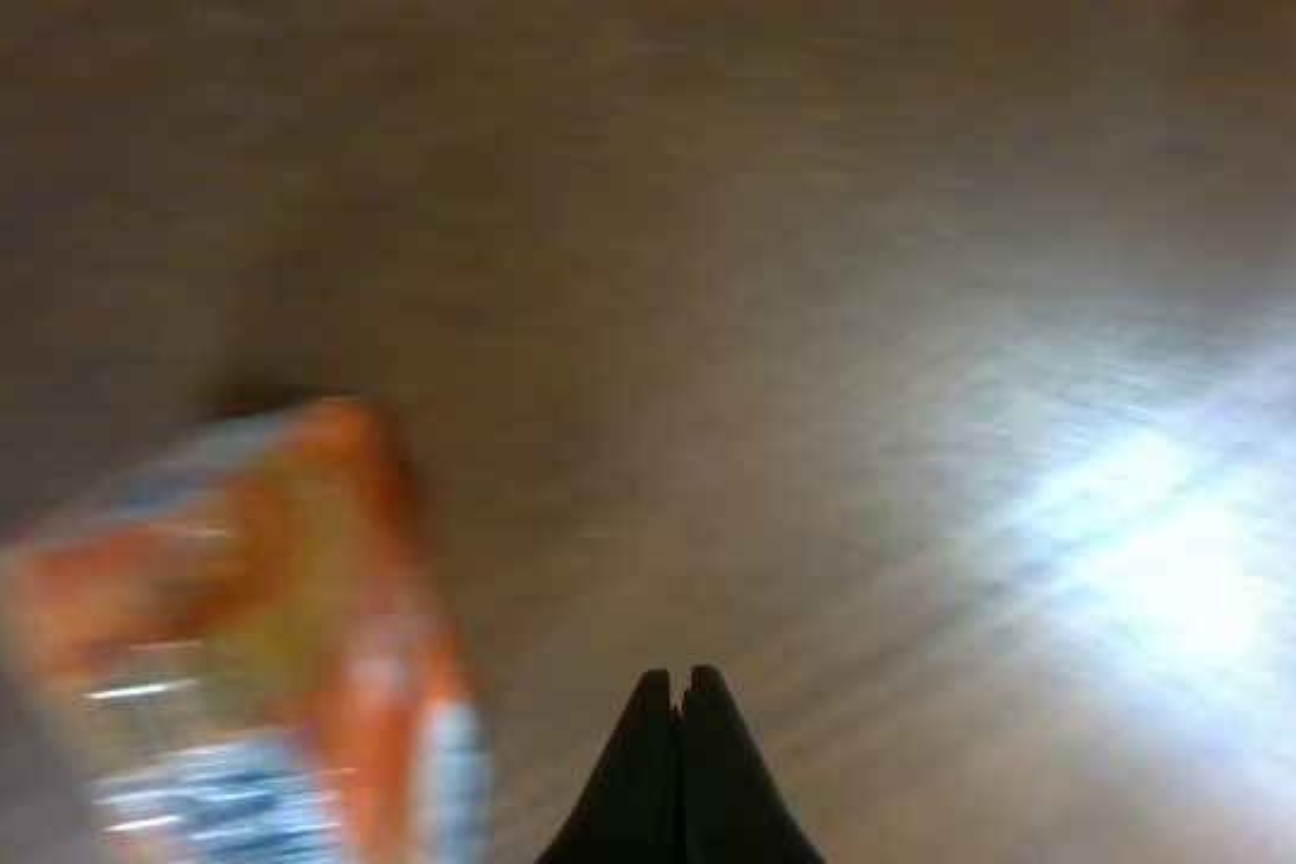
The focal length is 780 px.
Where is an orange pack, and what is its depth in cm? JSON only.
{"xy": [219, 627], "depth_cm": 10.9}
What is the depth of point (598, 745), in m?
0.150
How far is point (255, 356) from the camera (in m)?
0.123
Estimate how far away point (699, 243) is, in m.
0.130
